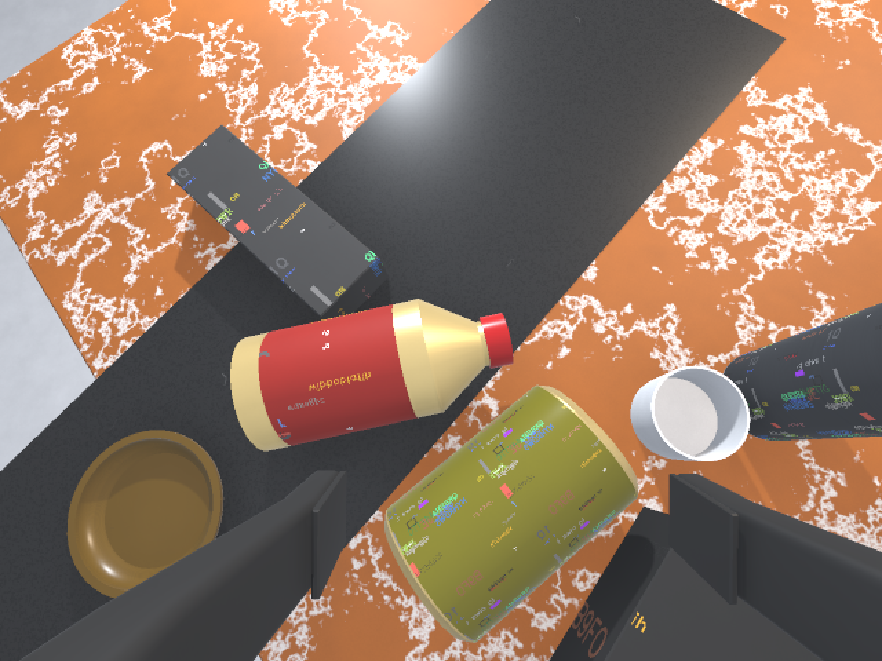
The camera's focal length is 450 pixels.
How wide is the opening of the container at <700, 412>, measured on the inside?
47 mm
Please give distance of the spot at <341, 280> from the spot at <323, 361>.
66 mm
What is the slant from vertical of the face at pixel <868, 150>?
90°
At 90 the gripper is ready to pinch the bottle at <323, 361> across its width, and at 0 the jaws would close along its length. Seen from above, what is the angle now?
12°
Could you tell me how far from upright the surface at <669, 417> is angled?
90°
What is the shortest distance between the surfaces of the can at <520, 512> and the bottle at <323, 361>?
17 mm
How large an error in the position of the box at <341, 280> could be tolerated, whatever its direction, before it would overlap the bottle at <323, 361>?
5 mm
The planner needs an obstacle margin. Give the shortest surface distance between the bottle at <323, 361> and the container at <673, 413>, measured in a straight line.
76 mm
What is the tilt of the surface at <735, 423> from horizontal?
90°
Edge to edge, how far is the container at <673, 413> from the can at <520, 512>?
29 mm
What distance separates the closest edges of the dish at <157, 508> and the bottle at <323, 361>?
40 mm
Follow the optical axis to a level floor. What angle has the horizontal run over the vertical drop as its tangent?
16°
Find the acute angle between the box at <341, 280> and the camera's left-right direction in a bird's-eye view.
42°
